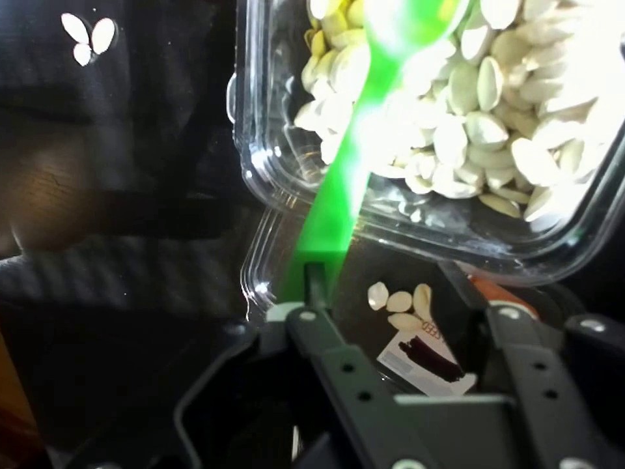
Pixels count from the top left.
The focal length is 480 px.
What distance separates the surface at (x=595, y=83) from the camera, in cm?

14.9 cm.

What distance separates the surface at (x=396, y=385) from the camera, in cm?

29.8 cm.

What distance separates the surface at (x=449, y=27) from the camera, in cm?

16.0 cm.

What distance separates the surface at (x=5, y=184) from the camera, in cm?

38.9 cm.

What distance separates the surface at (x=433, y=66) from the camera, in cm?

17.9 cm.

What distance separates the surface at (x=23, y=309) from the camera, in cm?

46.4 cm.

